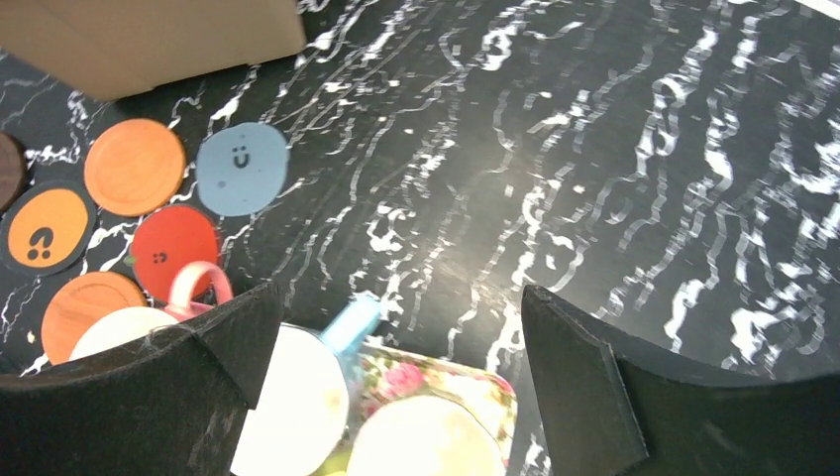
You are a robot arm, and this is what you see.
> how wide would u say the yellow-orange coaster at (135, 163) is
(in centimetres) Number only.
8.9
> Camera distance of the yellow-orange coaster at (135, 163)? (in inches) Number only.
15.0
